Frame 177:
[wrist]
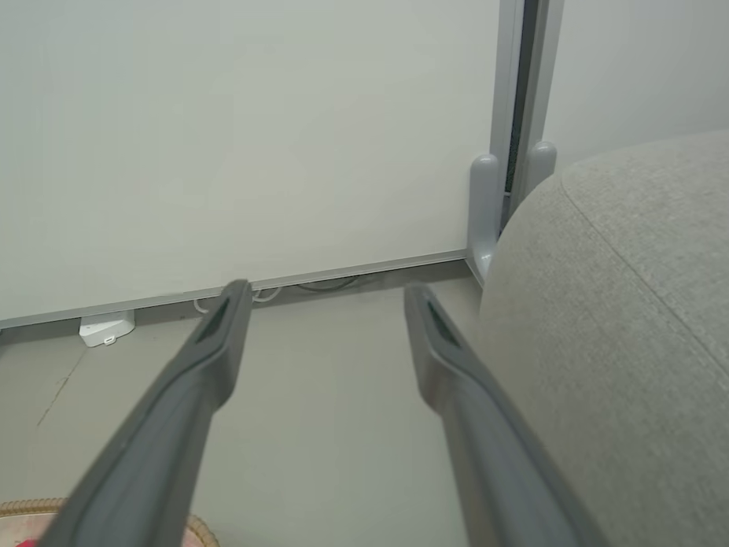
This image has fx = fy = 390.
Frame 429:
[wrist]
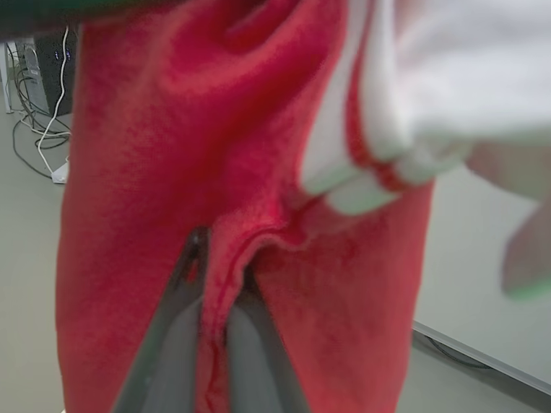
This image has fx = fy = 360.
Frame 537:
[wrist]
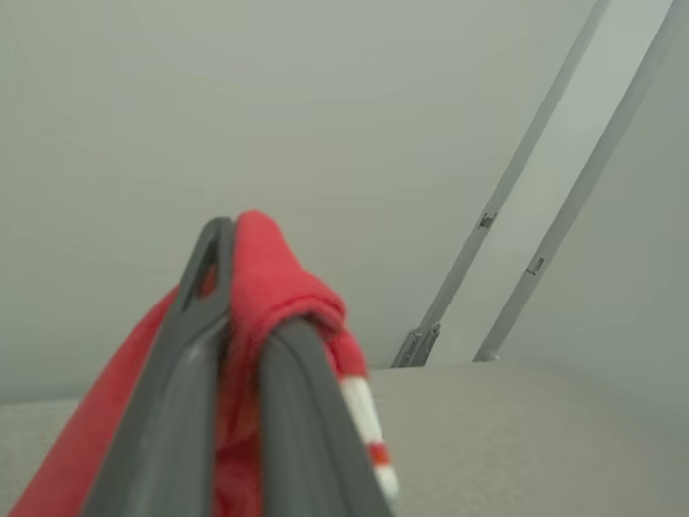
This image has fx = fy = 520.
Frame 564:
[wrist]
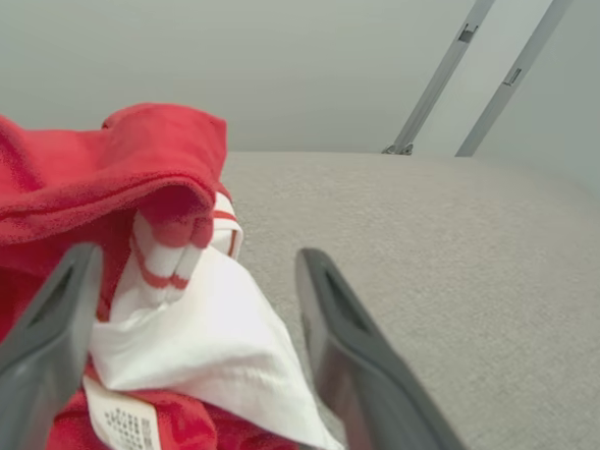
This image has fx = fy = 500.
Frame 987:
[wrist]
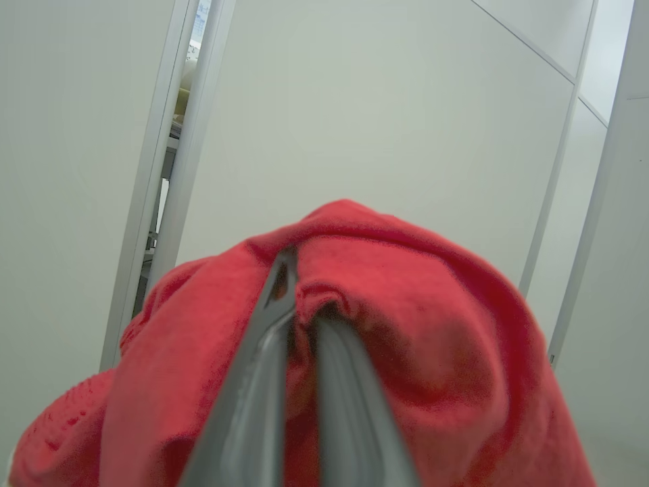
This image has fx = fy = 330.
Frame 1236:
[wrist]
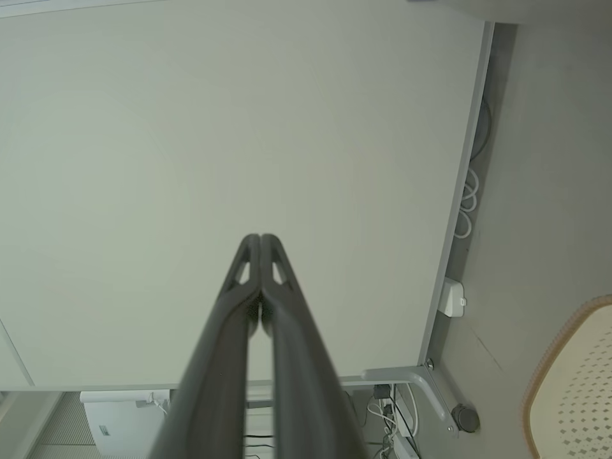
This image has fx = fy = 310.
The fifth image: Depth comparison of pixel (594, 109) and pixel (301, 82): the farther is pixel (594, 109).
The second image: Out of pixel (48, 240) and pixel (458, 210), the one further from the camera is pixel (48, 240).
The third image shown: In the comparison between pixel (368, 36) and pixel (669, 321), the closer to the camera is pixel (368, 36).
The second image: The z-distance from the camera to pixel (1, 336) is five hundred seventy-seven millimetres.
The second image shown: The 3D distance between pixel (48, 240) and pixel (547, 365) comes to one thousand thirty-five millimetres.
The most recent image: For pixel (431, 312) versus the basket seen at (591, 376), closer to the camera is the basket seen at (591, 376).
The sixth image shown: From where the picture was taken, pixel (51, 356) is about seven hundred eighty-nine millimetres away.
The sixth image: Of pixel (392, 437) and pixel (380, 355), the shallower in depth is pixel (380, 355).
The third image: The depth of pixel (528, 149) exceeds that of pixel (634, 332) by one hundred seventy-six millimetres.
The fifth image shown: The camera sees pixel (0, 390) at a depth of four hundred twenty-seven millimetres.
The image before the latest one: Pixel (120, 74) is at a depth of four hundred thirty-one millimetres.
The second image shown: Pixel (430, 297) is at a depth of six hundred forty-two millimetres.
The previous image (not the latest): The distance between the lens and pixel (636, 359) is seven hundred seventy-six millimetres.
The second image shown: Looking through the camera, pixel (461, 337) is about six hundred forty-three millimetres away.
